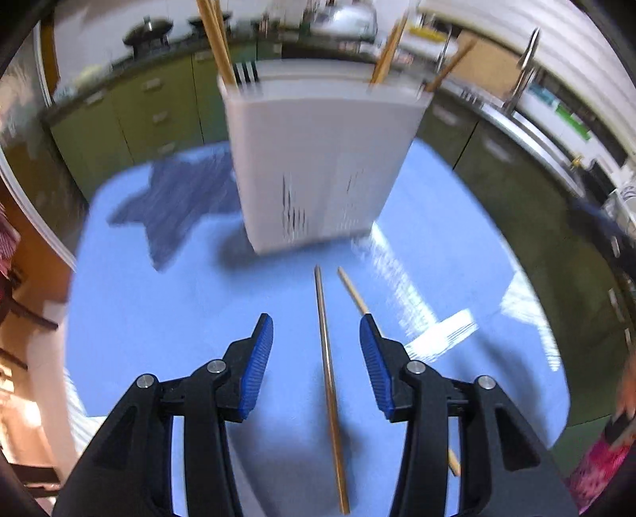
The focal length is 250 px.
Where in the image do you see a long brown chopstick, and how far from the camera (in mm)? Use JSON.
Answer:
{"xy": [330, 382], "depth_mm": 177}

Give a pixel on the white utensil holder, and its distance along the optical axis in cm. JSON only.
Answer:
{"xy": [322, 167], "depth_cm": 16.3}

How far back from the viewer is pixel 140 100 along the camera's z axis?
0.83 meters

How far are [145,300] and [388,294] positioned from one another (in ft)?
0.78

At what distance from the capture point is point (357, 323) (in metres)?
0.21

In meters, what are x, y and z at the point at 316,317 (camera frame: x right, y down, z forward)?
(0.001, 0.049, 0.207)

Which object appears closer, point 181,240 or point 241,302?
point 241,302

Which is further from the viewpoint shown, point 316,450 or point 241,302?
point 241,302

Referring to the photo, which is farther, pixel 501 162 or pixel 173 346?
pixel 501 162

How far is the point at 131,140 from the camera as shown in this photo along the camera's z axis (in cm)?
97.4

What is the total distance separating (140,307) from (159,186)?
178 millimetres

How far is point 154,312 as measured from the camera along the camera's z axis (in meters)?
0.19

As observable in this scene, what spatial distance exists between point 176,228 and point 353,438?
10.66 inches

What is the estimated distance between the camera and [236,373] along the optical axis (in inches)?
2.97

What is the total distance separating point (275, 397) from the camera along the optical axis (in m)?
0.17

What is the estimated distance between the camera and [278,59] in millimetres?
950

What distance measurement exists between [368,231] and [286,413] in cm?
20.1

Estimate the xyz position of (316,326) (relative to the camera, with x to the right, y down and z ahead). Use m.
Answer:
(0.000, 0.056, 0.203)

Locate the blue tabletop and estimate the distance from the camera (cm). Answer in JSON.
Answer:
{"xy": [159, 318], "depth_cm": 18.7}

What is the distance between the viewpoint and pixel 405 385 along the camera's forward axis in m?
0.07
